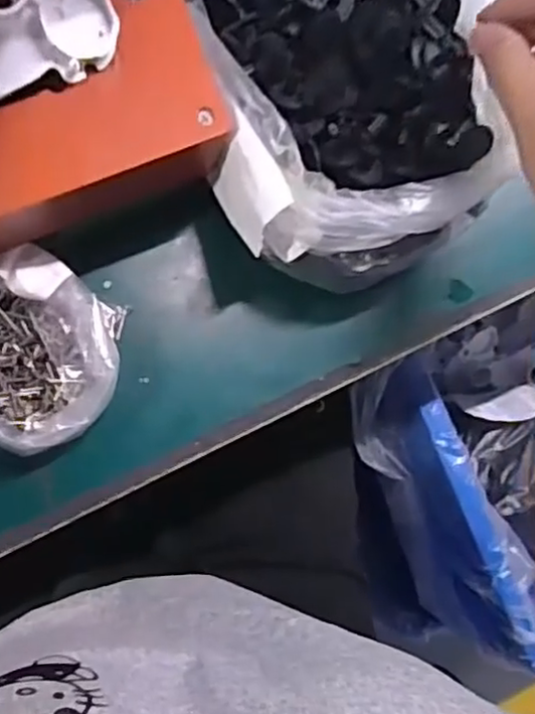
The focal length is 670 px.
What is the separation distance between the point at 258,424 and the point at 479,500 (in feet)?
0.95

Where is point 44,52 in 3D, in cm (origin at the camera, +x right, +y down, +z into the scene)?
(-9.8, -12.7, 31.0)

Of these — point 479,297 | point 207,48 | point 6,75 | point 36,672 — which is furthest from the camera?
point 479,297

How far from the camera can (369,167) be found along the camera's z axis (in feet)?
1.20

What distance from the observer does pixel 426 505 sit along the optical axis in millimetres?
620

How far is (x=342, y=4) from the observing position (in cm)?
37.5

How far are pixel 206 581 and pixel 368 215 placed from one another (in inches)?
8.78

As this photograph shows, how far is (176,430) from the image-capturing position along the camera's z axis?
1.228ft

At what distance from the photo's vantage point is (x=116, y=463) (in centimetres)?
36.7

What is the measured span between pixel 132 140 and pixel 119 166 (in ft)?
0.04

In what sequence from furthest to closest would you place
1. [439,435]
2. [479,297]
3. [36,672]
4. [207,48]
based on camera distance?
[439,435], [479,297], [207,48], [36,672]

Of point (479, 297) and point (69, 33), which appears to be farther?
point (479, 297)

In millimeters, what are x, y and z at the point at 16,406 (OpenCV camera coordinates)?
(-133, 26, 341)

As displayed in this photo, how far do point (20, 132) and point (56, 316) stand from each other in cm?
8.6

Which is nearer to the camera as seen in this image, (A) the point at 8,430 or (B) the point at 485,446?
(A) the point at 8,430

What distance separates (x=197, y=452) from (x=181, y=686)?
13.2 cm

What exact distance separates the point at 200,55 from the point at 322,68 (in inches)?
2.51

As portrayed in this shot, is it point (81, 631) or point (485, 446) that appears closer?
point (81, 631)

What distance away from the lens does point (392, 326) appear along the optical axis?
16.80 inches

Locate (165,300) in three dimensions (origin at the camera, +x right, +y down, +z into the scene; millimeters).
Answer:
(-60, -30, 390)

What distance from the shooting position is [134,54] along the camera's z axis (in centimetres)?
32.8

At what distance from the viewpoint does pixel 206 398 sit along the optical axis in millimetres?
385

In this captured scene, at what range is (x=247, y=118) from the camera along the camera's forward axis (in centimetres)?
34.2
